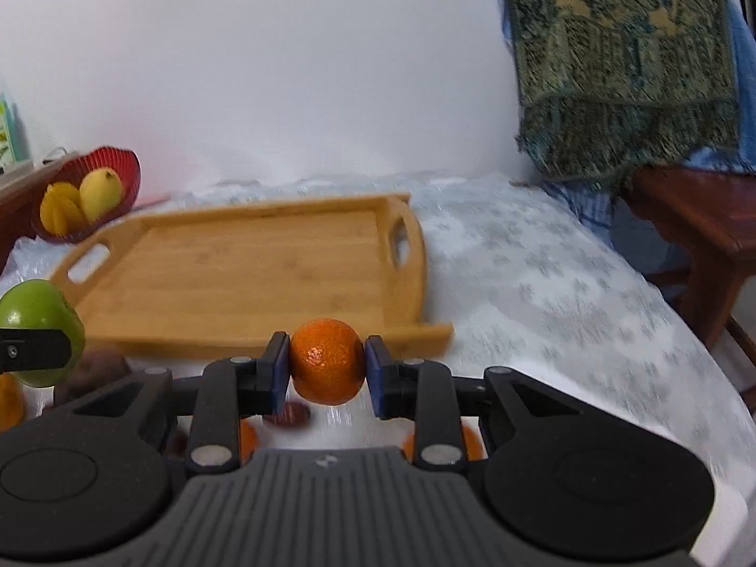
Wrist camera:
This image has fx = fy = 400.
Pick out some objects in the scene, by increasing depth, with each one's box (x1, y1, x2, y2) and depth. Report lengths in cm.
- dark red fruit: [263, 400, 311, 428], 21.1 cm
- wooden tray: [51, 195, 452, 359], 35.2 cm
- yellow pear: [40, 186, 87, 236], 49.0 cm
- yellow pear: [79, 168, 123, 224], 51.3 cm
- red fruit bowl: [32, 147, 141, 243], 61.1 cm

